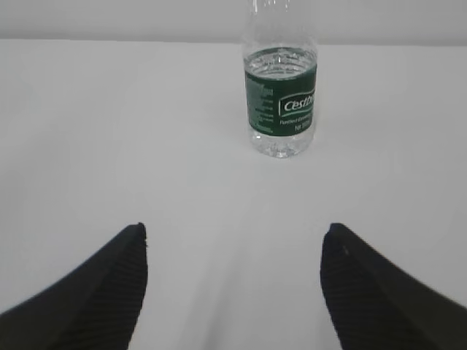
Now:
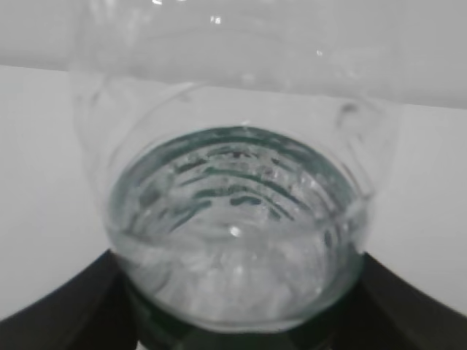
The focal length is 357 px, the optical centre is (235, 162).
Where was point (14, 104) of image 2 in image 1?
[156, 60]
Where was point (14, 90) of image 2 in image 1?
[151, 53]
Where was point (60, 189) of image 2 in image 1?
[198, 94]
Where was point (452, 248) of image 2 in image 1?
[383, 104]
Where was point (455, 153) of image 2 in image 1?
[400, 67]
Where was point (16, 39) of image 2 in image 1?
[142, 24]
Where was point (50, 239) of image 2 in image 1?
[202, 110]
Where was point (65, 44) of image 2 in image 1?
[172, 24]
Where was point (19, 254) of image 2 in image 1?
[191, 115]
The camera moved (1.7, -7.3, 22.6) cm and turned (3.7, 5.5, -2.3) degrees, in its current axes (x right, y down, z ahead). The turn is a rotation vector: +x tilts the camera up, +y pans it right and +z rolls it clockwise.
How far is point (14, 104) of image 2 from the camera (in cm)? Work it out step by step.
Match in image 1: (156, 60)
Lens distortion: small
Without the rotation = (156, 60) rotated by (-3.7, -5.5, 2.3) degrees = (125, 78)
Disparity in x = 125 − 14 = 111 px
Pixels from centre = 125 − 235 = -110 px
Depth = (focal length × move right − pixels from centre × move ahead) ÷ disparity = (357 × 1.7 − (-110) × 22.6) ÷ 111 = (606.9 − (-2486)) ÷ 111 = 3092.9 ÷ 111 = 27.9 cm
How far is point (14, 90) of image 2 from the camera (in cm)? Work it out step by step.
Match in image 1: (151, 53)
Lens distortion: small
Without the rotation = (151, 53) rotated by (-3.7, -5.5, 2.3) degrees = (120, 71)
Disparity in x = 120 − 14 = 106 px
Pixels from centre = 120 − 235 = -115 px
Depth = (focal length × move right − pixels from centre × move ahead) ÷ disparity = (357 × 1.7 − (-115) × 22.6) ÷ 106 = (606.9 − (-2599)) ÷ 106 = 3205.9 ÷ 106 = 30.2 cm
